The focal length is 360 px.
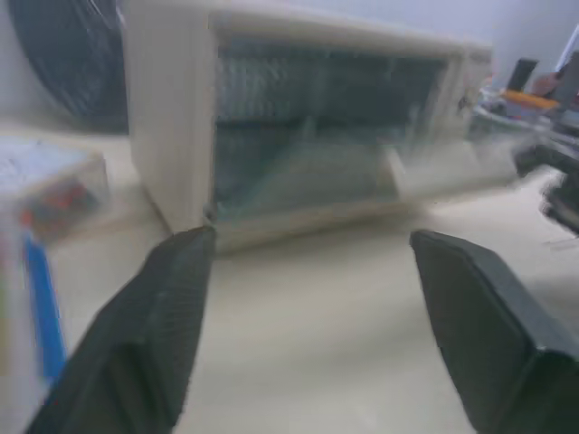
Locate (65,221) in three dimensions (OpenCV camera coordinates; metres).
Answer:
(-0.182, 0.002, 0.288)

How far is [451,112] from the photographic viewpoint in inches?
14.03

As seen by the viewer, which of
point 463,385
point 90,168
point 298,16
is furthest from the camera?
point 90,168

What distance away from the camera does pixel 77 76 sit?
1.679ft

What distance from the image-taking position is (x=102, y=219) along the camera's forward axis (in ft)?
1.015

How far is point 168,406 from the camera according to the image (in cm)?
6.7

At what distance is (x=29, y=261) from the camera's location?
24.6 centimetres

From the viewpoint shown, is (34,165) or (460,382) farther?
(34,165)

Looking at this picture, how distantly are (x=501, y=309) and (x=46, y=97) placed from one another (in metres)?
0.645

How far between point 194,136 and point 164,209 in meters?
0.109

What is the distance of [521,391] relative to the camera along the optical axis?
61 mm

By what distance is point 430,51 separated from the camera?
0.937 feet

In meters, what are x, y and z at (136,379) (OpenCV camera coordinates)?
(-0.027, 0.028, 0.062)

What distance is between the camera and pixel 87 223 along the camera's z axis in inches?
11.82

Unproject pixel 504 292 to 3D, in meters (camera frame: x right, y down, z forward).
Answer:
(0.040, 0.014, 0.066)

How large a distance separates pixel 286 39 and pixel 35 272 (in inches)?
8.90

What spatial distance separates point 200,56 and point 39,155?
18.7 cm

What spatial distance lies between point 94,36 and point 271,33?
15.22 inches

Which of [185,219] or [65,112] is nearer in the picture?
[185,219]

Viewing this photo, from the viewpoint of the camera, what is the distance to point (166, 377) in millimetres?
66

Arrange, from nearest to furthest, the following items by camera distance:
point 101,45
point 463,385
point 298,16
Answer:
point 463,385
point 298,16
point 101,45

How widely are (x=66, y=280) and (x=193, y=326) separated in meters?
0.208

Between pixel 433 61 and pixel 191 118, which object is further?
pixel 433 61
